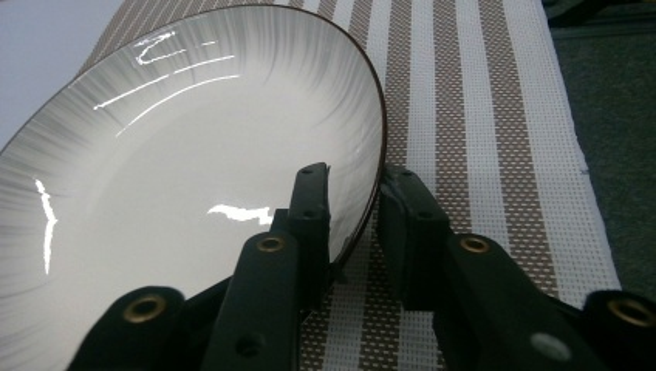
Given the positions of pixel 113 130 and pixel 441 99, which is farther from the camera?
pixel 113 130

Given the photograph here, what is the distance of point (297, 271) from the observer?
0.061m

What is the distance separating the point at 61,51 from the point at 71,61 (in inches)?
1.11

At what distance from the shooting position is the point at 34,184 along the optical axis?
0.517 feet

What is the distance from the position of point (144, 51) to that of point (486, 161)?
0.563ft

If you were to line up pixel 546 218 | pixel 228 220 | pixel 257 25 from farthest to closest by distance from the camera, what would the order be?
pixel 257 25 → pixel 228 220 → pixel 546 218

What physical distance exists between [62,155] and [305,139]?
12.5 centimetres

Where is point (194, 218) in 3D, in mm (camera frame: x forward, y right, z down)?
(141, -56, 14)

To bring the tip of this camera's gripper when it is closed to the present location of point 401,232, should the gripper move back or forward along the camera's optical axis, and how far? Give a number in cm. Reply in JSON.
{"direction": "back", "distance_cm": 3.7}

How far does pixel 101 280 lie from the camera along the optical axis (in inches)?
5.34

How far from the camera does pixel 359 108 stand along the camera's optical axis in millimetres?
115

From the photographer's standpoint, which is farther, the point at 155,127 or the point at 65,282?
the point at 155,127

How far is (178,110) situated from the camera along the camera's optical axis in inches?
6.98

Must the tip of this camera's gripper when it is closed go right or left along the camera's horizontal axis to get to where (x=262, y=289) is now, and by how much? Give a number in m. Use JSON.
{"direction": "left", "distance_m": 0.020}

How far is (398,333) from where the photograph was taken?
0.103 meters

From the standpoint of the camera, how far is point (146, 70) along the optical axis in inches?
6.91

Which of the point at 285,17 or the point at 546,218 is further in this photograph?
the point at 285,17

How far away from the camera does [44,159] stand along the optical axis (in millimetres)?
161

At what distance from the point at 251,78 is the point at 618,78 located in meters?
1.164

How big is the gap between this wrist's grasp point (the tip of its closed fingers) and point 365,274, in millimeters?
24

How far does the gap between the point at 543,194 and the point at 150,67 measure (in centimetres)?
18.8

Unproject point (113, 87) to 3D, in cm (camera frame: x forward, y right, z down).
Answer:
(17.5, -11.2, -5.1)

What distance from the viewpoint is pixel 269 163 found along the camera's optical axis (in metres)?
0.145

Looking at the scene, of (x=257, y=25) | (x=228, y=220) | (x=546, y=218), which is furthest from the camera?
(x=257, y=25)

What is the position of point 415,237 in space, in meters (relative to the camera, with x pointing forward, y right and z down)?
(0.070, 0.018, 0.011)

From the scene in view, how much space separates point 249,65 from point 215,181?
61mm

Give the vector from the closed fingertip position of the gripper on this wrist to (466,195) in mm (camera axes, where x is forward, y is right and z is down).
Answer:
(7, 41, -3)
